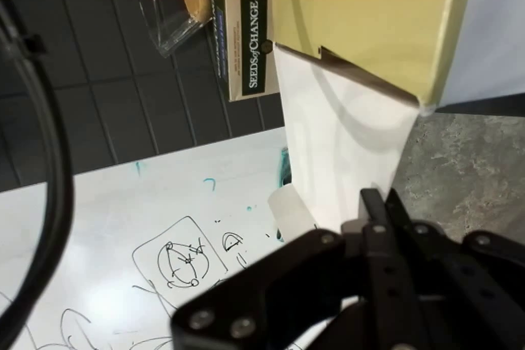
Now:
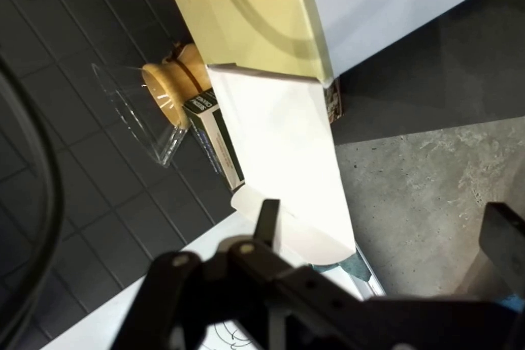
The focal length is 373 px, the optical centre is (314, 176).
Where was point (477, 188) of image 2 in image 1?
[470, 220]
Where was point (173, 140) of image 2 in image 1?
[183, 31]
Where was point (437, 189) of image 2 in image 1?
[432, 206]
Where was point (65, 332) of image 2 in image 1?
out of view
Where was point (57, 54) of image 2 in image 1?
out of view
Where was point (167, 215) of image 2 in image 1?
[148, 114]
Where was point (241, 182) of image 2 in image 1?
[245, 97]
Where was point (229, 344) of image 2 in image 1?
[167, 280]
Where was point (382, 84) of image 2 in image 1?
hidden
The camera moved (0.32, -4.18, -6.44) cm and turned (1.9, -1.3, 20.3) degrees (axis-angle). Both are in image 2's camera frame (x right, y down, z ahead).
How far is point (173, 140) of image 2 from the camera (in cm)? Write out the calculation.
In image 1: (183, 31)
Lens distortion: small
With the camera's turn undone = (183, 31) rotated by (-1.9, 1.3, -20.3) degrees = (154, 98)
Disparity in y = 98 - 140 = -42 px
Pixels from centre = 98 - 176 = -78 px
Depth = (focal length · move down - pixels from centre · move ahead) / disparity = (373 · (-4.18) - (-78) · (-6.44)) / (-42) = (-1559.14 - 502.32) / (-42) = -2061.46 / (-42) = 49.1 cm
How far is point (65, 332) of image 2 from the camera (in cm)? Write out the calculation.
In image 1: out of view, so can't triangulate
Depth ≈ 47.2 cm
